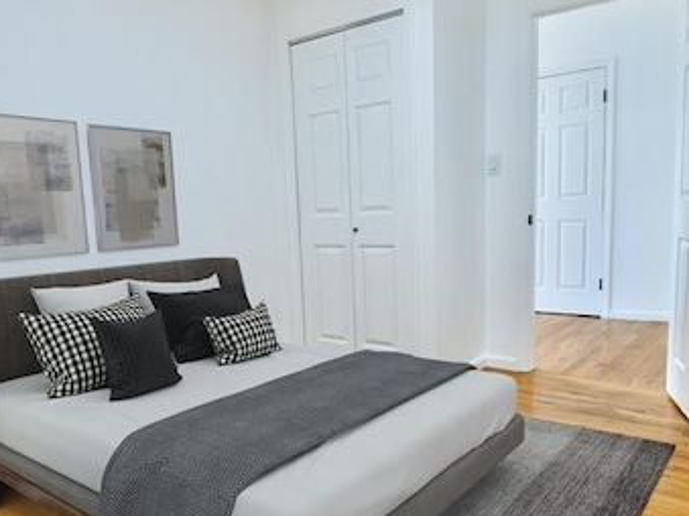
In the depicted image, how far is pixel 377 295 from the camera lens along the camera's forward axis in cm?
407

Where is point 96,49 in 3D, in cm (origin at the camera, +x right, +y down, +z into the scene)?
(-134, -111, 326)

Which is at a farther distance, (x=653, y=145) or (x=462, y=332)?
(x=653, y=145)

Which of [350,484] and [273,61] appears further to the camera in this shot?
[273,61]

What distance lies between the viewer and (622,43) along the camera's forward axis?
581 centimetres

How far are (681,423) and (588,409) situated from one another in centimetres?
44

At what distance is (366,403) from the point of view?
2.12 m

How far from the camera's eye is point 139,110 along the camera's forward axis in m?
3.48

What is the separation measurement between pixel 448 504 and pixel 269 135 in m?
3.07

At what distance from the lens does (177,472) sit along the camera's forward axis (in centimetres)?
164

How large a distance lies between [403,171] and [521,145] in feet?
2.73

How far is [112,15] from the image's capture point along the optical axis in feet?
11.0

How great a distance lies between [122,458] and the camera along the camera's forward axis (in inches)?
70.4

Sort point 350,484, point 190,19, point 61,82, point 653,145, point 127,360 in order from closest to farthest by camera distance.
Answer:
1. point 350,484
2. point 127,360
3. point 61,82
4. point 190,19
5. point 653,145

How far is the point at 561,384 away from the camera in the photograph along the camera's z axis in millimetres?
3885

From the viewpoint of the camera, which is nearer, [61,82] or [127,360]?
[127,360]

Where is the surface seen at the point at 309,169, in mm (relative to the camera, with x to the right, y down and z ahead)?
(-255, -609, 4314)

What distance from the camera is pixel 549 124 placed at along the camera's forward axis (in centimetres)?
619

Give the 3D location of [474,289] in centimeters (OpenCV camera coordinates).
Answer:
(86, 22, 418)

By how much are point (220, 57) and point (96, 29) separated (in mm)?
920

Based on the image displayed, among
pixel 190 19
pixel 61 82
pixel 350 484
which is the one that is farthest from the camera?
pixel 190 19

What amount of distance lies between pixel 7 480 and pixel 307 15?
3.33 meters

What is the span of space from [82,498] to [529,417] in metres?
2.32
